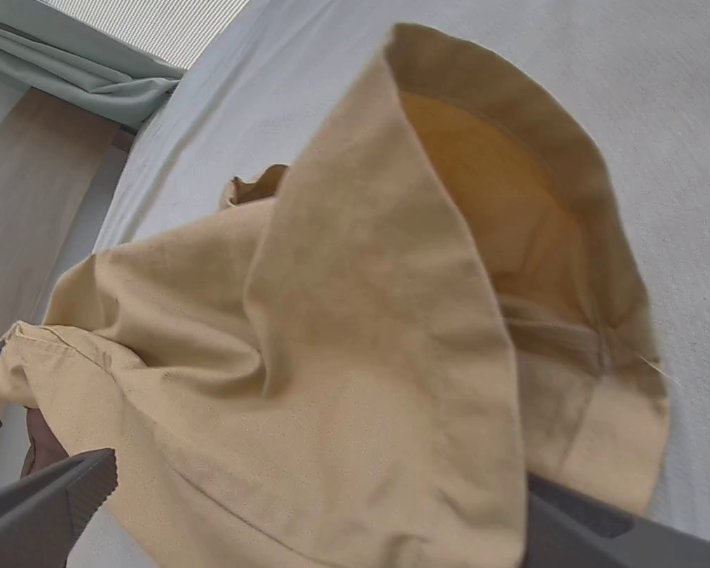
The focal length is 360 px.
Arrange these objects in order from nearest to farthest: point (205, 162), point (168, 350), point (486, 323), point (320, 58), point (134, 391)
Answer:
point (486, 323) < point (134, 391) < point (168, 350) < point (320, 58) < point (205, 162)

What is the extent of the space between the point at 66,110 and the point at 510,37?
148.1 cm

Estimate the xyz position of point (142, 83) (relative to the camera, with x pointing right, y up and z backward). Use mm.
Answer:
(-688, 679, -979)

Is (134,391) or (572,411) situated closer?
(572,411)

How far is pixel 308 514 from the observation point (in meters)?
0.087

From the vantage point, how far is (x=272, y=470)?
10.1cm

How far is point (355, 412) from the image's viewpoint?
3.98 inches

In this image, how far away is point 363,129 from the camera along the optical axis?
0.080 m

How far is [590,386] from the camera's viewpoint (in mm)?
103

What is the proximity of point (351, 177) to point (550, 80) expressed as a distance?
127 millimetres

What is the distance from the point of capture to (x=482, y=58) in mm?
82

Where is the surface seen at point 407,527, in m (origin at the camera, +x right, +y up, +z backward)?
(0.014, -0.056, -0.076)

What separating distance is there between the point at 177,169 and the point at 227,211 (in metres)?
0.449

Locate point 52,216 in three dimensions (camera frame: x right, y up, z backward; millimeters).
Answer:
(-929, 208, -870)

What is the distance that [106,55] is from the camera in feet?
2.922

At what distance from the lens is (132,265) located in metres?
0.198

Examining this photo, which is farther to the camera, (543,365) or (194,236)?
(194,236)

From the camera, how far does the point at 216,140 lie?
440 millimetres

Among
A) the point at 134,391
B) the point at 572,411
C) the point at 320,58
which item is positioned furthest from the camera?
the point at 320,58

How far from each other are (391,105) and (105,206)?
1.322m

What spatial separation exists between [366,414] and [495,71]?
0.096m

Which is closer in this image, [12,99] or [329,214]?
[329,214]

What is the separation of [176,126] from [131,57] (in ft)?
1.885
